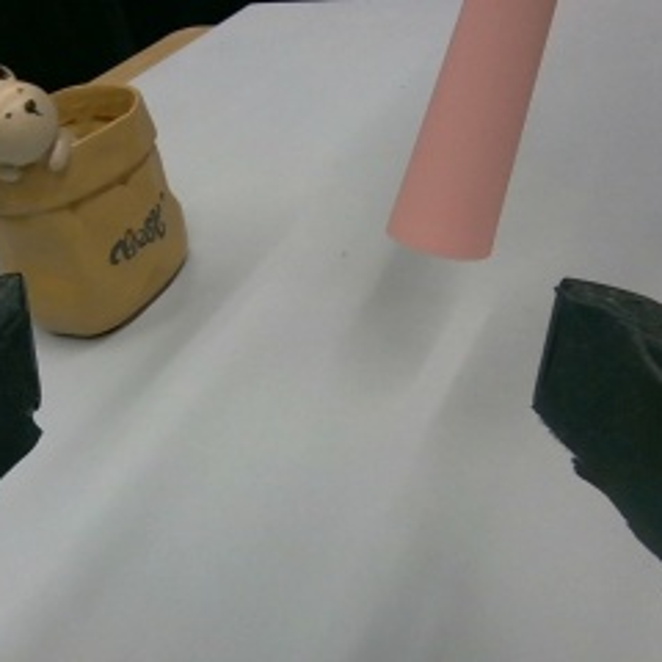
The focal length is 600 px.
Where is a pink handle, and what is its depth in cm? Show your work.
Location: (450, 199)
Endpoints: (428, 110), (519, 134)
Apparent size = √((519 − 428)² + (134 − 110)²) = 94 px
Physical size ≈ 2.5 cm
Depth = focal length × physical size ÷ apparent size = 600 × 2.5 ÷ 94 = 16.0 cm
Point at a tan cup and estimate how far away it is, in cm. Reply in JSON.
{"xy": [84, 222], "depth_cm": 22.2}
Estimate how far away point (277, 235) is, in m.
0.284
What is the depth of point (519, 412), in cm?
18.5
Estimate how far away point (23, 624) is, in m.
0.166
